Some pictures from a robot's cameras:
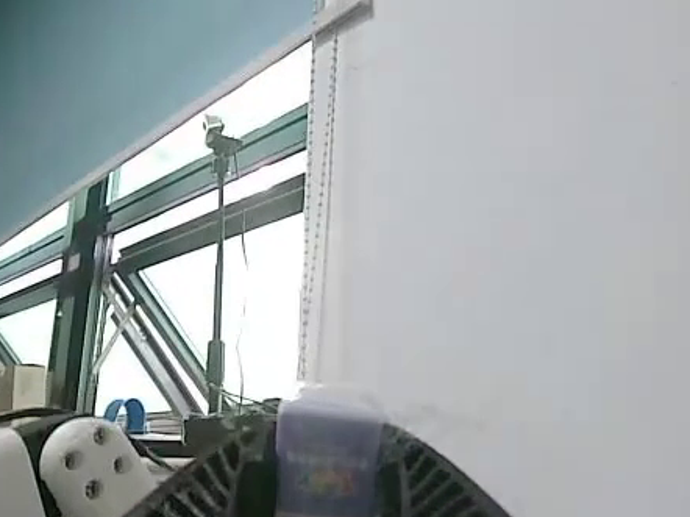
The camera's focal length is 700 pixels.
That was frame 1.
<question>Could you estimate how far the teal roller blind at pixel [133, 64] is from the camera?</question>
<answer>60.9 inches</answer>
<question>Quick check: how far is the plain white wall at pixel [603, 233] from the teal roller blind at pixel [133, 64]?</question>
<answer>49.2 inches</answer>
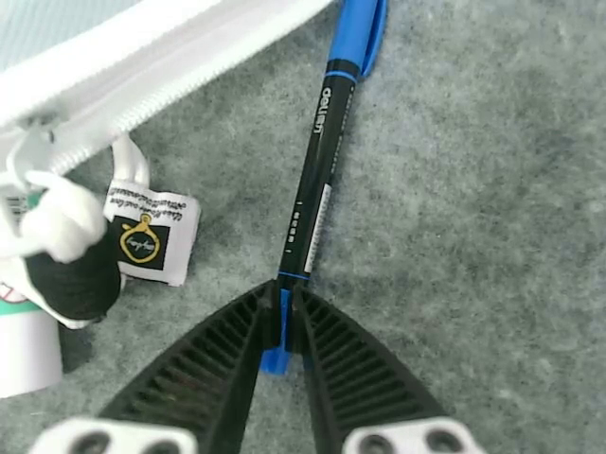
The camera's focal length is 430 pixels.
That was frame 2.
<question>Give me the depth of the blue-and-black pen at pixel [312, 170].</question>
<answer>5.3 inches</answer>
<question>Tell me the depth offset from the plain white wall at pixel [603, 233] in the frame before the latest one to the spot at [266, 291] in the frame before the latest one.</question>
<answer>25.3 inches</answer>
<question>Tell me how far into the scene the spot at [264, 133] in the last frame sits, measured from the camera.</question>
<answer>5.6 inches</answer>
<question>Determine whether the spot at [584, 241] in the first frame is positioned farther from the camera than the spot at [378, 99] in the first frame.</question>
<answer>no</answer>
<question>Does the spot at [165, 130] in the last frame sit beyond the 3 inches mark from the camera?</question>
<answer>yes</answer>
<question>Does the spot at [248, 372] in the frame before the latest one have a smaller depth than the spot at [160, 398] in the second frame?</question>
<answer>no</answer>
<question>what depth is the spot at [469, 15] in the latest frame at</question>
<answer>5.8 inches</answer>
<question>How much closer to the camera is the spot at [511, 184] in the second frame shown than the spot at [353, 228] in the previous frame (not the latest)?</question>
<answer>25.2 inches</answer>
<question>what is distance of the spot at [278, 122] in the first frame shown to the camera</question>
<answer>49.5 inches</answer>
